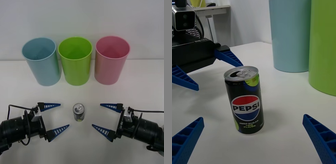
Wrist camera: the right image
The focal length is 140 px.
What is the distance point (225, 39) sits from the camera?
2005 mm

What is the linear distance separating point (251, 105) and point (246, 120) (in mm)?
28

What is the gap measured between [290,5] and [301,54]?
0.13 m

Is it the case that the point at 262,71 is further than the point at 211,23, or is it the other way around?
the point at 211,23

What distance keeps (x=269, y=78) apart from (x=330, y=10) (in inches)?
8.86

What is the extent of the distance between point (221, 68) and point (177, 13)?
0.937 feet

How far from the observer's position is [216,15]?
2110 mm

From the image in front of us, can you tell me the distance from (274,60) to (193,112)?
0.990 feet

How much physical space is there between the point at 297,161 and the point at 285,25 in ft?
1.07

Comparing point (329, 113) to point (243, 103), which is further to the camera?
point (329, 113)

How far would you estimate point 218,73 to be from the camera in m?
0.49

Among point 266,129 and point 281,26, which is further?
point 281,26

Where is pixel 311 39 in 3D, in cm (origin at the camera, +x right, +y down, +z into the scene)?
(13.1, -9.7, 30.3)

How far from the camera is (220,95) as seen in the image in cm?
34.5

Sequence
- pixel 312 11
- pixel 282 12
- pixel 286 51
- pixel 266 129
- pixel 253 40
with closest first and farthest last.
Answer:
pixel 266 129
pixel 312 11
pixel 282 12
pixel 286 51
pixel 253 40

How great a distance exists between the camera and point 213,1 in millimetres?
2051

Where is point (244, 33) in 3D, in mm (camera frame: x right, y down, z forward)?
(-87, -452, 1244)

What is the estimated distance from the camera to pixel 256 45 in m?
0.86

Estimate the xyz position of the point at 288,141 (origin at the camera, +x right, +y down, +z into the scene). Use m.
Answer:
(0.051, 0.089, 0.201)

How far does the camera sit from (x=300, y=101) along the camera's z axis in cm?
28.6

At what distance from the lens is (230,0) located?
4.416 feet

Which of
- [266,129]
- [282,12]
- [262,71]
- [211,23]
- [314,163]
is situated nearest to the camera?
[314,163]

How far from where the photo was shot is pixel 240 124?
0.21 m
